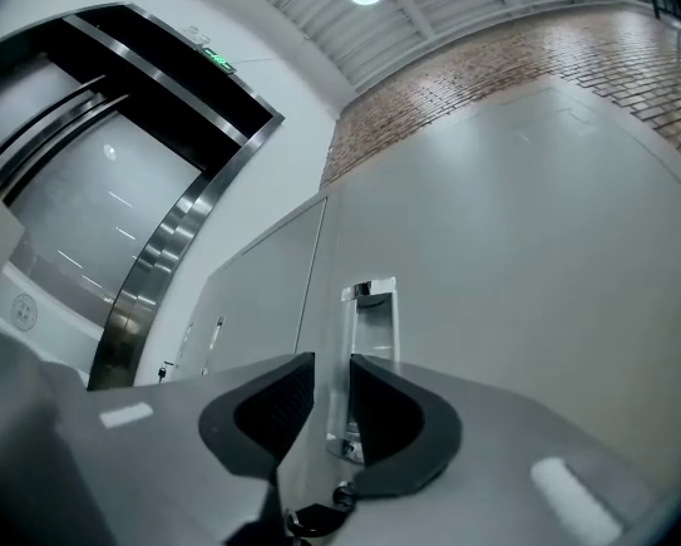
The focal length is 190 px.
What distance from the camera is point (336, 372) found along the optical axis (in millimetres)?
119

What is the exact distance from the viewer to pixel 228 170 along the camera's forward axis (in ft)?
2.509

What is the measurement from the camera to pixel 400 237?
0.134 metres

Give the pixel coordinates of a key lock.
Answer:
(304,522)

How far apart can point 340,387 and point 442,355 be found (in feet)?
0.235

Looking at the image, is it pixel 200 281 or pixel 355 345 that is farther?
pixel 200 281

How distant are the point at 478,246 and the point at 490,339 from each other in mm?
51

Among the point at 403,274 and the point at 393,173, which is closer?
the point at 403,274

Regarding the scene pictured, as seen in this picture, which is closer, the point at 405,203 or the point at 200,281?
the point at 405,203

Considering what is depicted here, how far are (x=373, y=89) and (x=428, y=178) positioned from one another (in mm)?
3327

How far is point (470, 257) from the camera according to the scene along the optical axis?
94mm

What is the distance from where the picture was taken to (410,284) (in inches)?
4.44

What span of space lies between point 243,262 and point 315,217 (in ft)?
0.688

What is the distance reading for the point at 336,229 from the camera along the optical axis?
0.638ft

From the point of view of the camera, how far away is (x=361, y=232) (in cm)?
16.6

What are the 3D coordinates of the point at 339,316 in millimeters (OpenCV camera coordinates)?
(-1, 32, 138)

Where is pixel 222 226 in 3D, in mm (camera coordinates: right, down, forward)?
(-497, -192, 706)

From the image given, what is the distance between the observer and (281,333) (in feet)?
0.568
